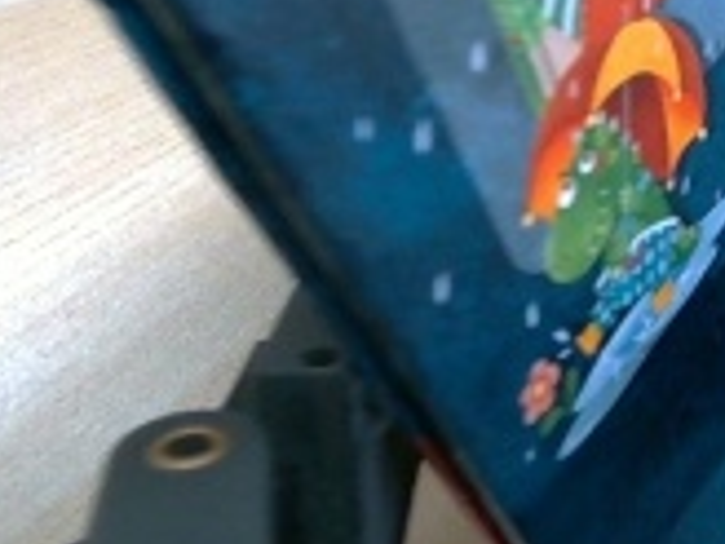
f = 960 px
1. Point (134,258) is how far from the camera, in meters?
The distance between the lens and point (134,258) is 0.176 m.
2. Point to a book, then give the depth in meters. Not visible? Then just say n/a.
(647,81), 0.091 m
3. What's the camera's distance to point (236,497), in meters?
Point (236,497) appears at a camera distance of 0.066 m.
